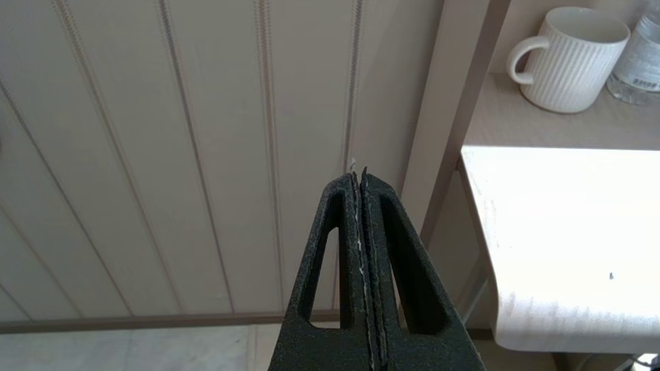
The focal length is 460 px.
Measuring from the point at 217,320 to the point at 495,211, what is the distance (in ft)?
2.939

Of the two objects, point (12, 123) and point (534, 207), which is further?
point (12, 123)

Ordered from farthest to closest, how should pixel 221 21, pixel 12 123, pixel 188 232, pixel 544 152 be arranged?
pixel 188 232
pixel 12 123
pixel 221 21
pixel 544 152

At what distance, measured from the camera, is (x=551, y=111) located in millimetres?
586

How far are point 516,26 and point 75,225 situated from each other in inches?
33.51

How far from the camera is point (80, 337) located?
3.788ft

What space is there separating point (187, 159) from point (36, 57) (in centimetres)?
26.0

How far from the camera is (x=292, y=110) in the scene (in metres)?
0.720

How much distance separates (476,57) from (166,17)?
0.404m

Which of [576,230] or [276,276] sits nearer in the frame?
[576,230]

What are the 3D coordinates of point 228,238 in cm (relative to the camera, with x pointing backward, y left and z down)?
(-93.9, 21.3, 11.2)

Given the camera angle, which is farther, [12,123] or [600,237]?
[12,123]

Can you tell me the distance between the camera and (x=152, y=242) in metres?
0.936

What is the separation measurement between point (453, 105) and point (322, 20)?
0.752 feet

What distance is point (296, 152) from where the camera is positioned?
782 mm

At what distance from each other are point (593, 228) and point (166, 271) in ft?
2.814

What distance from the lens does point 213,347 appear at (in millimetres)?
1131

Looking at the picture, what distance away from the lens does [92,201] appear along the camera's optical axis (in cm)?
84.3

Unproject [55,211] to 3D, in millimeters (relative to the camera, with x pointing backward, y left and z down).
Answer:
(-859, 531, 51)

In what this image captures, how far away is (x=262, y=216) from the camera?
89.7 centimetres

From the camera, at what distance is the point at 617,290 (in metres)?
0.408

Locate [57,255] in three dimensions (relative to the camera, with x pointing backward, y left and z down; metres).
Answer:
(-0.956, 0.589, 0.151)

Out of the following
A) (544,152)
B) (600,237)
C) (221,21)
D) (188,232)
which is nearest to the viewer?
(600,237)
